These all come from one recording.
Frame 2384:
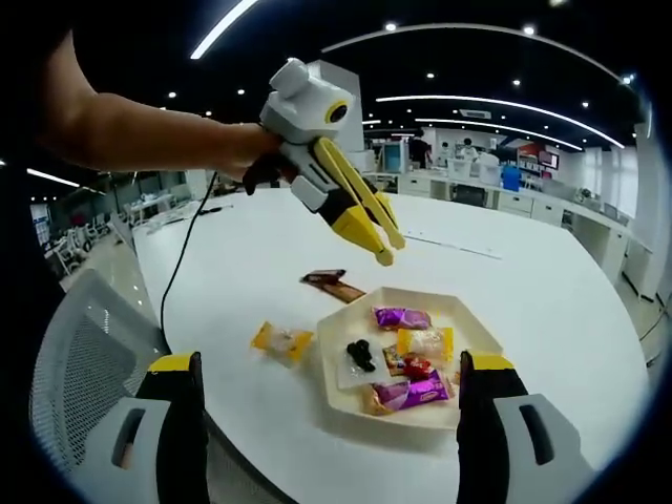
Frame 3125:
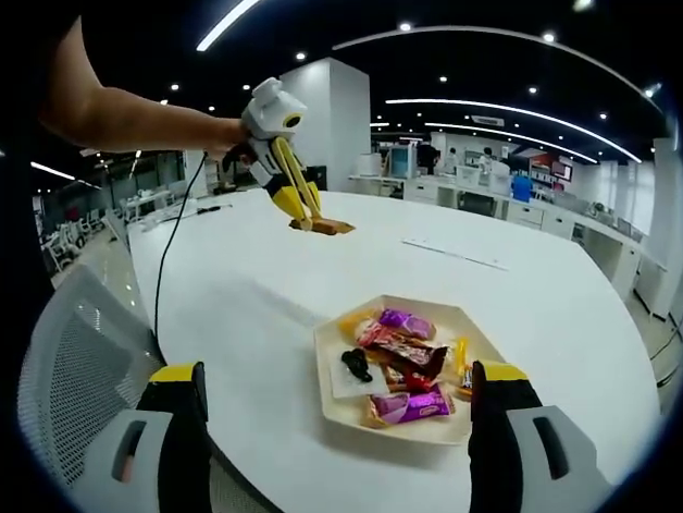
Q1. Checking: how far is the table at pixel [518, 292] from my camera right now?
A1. 14.0 in

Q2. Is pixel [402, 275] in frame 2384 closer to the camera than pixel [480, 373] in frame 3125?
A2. no

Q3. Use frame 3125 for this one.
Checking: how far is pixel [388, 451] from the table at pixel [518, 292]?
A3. 15.4 in

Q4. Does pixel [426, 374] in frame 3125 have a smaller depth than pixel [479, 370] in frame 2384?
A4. no

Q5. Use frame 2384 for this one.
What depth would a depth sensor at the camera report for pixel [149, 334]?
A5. 10.1 in

